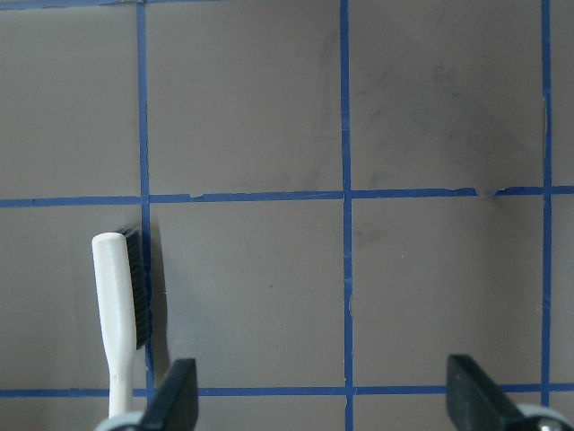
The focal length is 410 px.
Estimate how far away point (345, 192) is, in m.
0.495
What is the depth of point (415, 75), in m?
0.488
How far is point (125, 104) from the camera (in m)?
0.496
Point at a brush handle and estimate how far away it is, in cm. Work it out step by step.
Location: (108, 246)
Edge pixels: (108, 232), (126, 411)
Span in the image = sqrt((126 - 108)^2 + (411 - 232)^2) = 180 px
Real span: about 19.5 cm
Distance = focal length * real span / span in the image = 410 * 19.5 / 180 = 44.4 cm
